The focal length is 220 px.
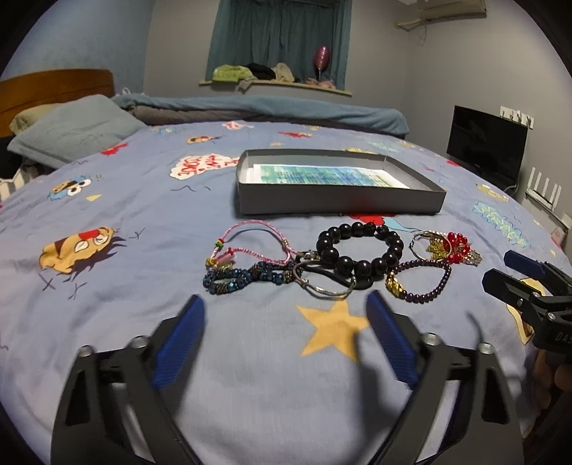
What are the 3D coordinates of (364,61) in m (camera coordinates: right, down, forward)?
(0.882, -1.967, 1.772)

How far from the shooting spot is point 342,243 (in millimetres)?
209

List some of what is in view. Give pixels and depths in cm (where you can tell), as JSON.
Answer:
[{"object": "shallow grey box", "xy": [340, 200], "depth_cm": 24.5}, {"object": "folded blue duvet", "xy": [268, 111], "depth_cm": 105.6}, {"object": "dark screen", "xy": [486, 143]}]

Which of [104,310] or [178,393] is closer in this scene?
[178,393]

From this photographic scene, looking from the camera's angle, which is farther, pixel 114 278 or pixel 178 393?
pixel 114 278

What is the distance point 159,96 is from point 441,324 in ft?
8.794

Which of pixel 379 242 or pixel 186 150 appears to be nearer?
pixel 379 242

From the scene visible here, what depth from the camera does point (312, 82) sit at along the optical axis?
2.198m

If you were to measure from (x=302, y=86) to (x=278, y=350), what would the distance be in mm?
2478

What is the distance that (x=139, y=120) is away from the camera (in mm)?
899

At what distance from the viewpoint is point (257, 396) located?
0.089m

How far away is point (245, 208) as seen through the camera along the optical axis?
23.7 centimetres

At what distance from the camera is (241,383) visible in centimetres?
9.4

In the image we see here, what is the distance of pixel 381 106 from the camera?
2104mm

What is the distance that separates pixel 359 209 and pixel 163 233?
222 millimetres

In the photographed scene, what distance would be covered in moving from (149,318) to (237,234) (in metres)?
0.118

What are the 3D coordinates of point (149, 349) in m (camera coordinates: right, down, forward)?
(-0.052, 0.043, 0.063)

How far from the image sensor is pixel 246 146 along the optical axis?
0.546 meters
